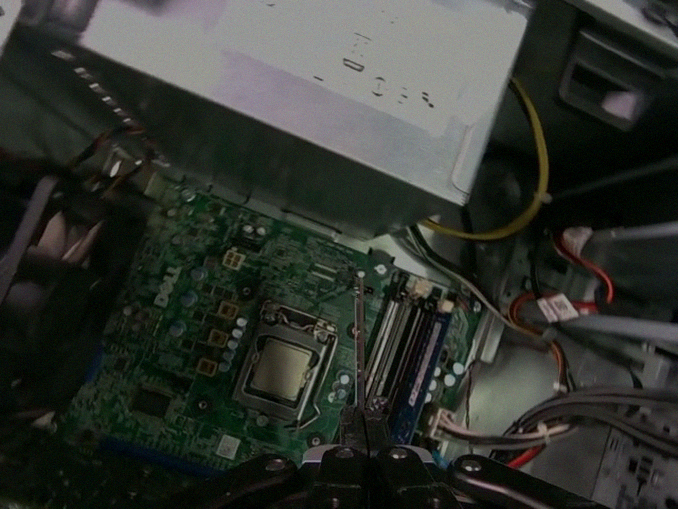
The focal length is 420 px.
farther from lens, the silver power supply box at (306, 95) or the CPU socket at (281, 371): The CPU socket
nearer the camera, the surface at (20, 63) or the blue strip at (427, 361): The surface at (20, 63)
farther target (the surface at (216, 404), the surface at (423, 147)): The surface at (216, 404)
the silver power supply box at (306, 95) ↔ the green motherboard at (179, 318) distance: 17.8 centimeters
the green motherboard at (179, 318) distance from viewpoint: 26.0 centimeters
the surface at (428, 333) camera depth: 26.7 centimeters
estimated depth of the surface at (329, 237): 28.0 centimeters
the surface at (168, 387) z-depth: 25.7 centimeters
